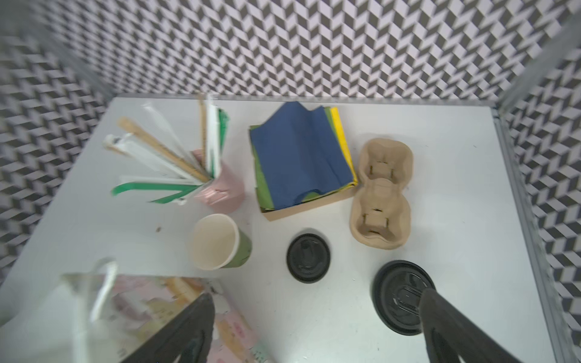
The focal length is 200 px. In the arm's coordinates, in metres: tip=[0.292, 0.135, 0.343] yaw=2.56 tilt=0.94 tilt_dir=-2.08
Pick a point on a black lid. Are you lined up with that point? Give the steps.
Black lid: pixel (400, 282)
Spot straight below the gripper: (318, 300)
Offset right in the picture: about 0.114 m
Offset up in the picture: about 0.023 m
Picture right, in the arm's axes = (cos(yaw), sin(yaw)) = (cos(2.56), sin(2.56)) = (-0.836, 0.549)
Picture up, in the arm's axes = (-sin(yaw), cos(yaw)) = (-0.549, -0.836)
Move = offset right * picture right + offset up * picture up = 0.114 * (-0.836, 0.549) + 0.023 * (-0.549, -0.836) = (-0.108, 0.043) m
Goal = tip + move = (0.292, 0.135) + (-0.108, 0.043) = (0.184, 0.178) m
Length of the move = sqrt((-0.108)^2 + 0.043^2) = 0.116 m
Lined up (within 0.02 m)? 0.116 >= 0.02, so no
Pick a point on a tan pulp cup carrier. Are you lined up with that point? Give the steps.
Tan pulp cup carrier: pixel (380, 221)
Spot straight below the gripper: (318, 300)
Offset right in the picture: about 0.125 m
Offset up in the picture: about 0.131 m
Picture right, in the arm's axes = (cos(yaw), sin(yaw)) = (cos(2.56), sin(2.56)) = (-0.836, 0.549)
Picture up, in the arm's axes = (-sin(yaw), cos(yaw)) = (-0.549, -0.836)
Move = offset right * picture right + offset up * picture up = 0.125 * (-0.836, 0.549) + 0.131 * (-0.549, -0.836) = (-0.176, -0.041) m
Goal = tip + move = (0.292, 0.135) + (-0.176, -0.041) = (0.116, 0.094) m
Length of the move = sqrt((-0.176)^2 + (-0.041)^2) = 0.181 m
Lined up (within 0.02 m)? 0.181 >= 0.02, so no
